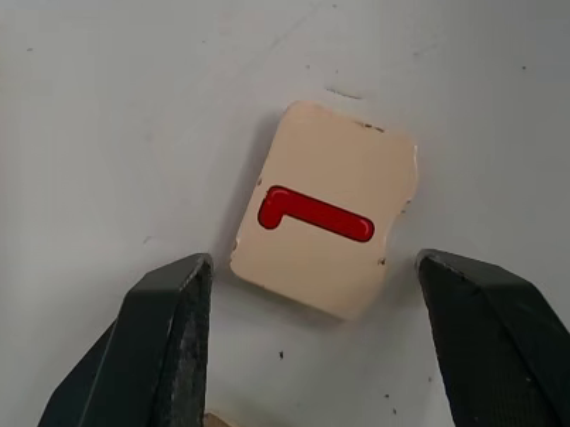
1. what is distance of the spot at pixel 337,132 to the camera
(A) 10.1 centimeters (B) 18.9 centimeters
A
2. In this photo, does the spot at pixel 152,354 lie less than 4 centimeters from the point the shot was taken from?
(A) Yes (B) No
B
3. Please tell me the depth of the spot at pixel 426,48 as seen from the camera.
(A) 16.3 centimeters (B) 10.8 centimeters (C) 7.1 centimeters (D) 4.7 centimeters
B
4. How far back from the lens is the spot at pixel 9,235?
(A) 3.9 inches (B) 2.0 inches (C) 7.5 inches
A
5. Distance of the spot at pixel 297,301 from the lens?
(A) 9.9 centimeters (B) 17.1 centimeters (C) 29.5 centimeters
A
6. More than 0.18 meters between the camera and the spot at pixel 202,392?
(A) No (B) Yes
A
